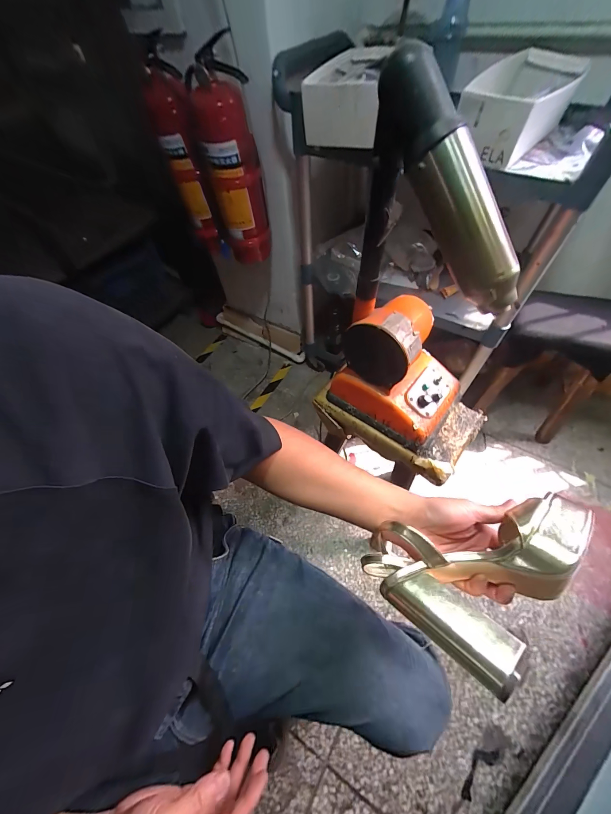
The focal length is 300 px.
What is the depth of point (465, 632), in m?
0.30
